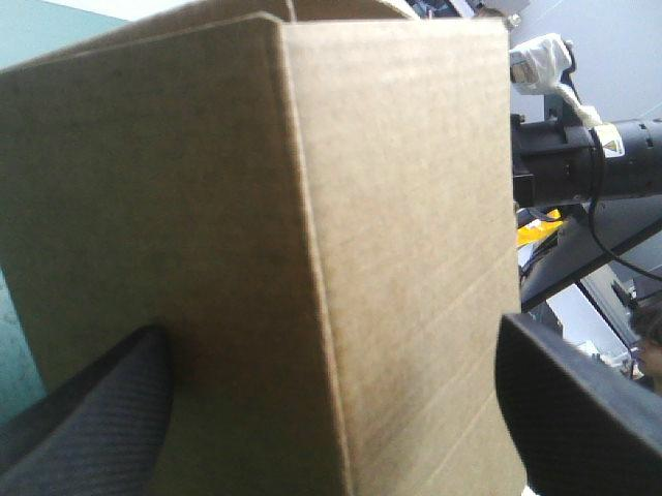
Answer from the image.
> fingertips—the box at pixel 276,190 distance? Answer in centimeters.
about 4.9 cm
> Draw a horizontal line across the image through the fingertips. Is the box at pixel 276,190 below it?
no
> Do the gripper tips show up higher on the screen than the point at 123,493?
yes
